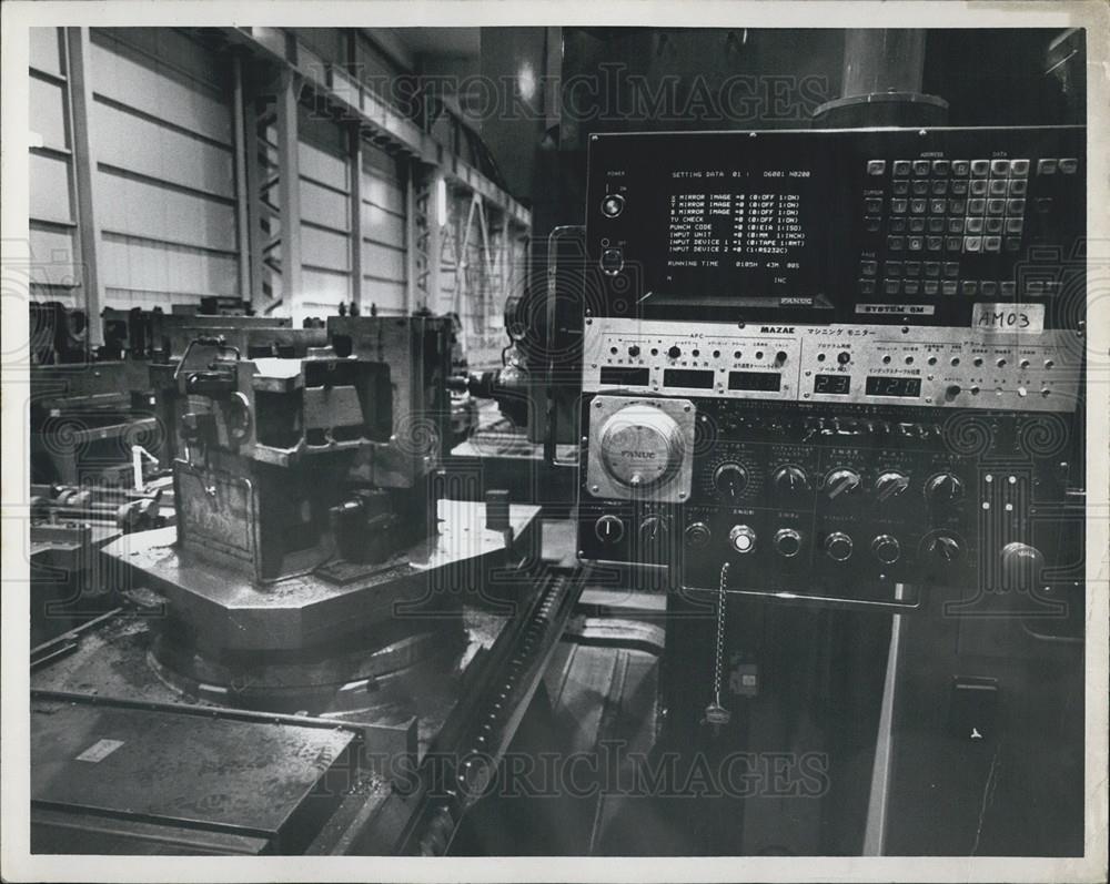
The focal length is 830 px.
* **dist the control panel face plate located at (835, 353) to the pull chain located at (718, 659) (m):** 0.328
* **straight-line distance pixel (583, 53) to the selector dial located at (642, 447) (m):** 0.417
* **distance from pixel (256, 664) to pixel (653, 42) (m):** 0.909
